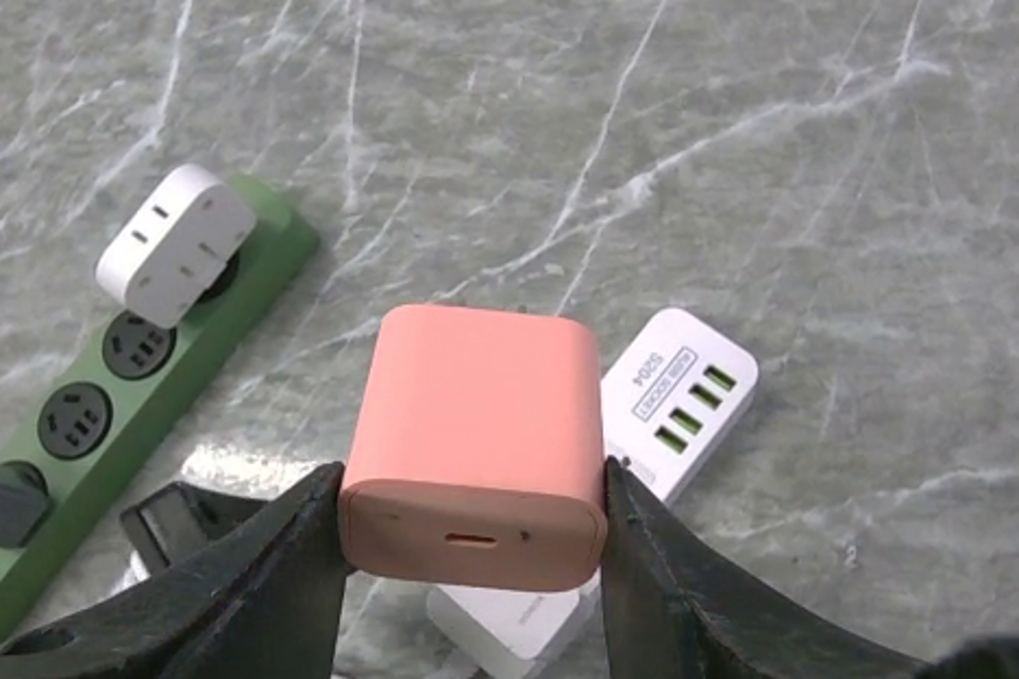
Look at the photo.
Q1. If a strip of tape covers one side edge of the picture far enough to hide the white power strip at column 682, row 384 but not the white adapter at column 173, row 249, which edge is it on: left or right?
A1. right

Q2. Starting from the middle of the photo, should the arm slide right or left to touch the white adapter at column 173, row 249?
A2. left

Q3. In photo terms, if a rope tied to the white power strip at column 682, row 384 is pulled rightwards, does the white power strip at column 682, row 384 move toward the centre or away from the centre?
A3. away from the centre

